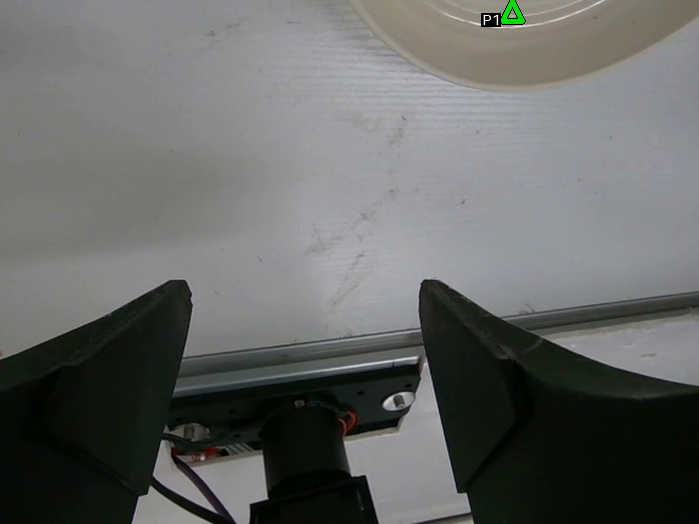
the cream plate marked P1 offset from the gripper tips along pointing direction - 11 centimetres
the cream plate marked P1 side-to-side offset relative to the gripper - right: 8 centimetres
